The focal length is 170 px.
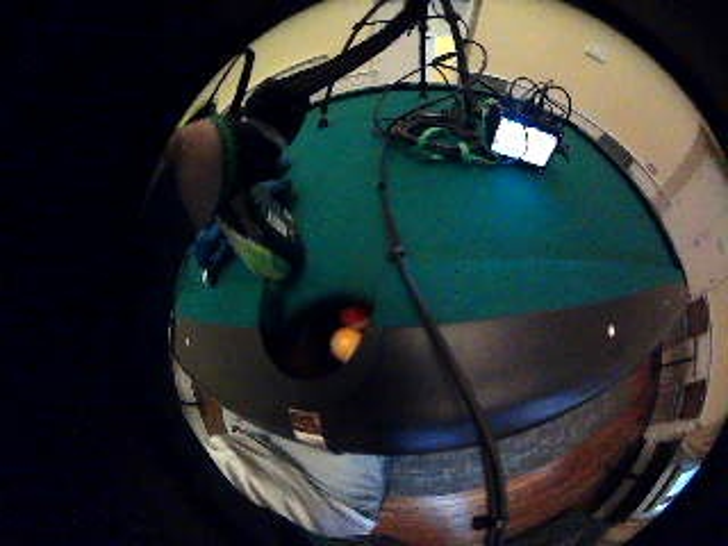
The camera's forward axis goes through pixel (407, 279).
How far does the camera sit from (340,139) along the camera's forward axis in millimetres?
334

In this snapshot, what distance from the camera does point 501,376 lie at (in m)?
0.127

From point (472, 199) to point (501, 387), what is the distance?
0.235m

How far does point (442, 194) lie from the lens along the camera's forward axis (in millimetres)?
231

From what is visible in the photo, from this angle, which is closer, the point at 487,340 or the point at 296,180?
the point at 487,340

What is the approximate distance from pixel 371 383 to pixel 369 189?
25.7cm

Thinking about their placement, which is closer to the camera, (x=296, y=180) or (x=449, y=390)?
(x=449, y=390)

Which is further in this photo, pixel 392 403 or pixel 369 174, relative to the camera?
pixel 369 174

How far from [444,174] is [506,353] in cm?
26.7

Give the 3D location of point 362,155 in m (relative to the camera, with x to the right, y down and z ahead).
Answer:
(-0.087, -0.244, 0.287)

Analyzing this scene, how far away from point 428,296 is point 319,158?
1.258ft

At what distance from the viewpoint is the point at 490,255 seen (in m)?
0.190

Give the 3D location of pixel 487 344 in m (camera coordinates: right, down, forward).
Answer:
(0.073, 0.060, 0.142)

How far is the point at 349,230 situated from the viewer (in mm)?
218

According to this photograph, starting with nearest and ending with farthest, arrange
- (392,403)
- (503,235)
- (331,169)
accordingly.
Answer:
(392,403) < (503,235) < (331,169)

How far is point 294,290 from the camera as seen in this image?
0.619 feet

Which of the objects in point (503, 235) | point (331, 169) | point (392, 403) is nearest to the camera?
point (392, 403)

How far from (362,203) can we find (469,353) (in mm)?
233

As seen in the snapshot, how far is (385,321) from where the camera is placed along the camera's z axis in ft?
0.558

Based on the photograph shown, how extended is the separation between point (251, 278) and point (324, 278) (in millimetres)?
141

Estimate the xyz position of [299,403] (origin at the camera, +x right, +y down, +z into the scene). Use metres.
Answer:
(-0.103, 0.119, 0.122)

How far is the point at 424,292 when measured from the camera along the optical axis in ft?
0.593

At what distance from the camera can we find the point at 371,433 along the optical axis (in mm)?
115
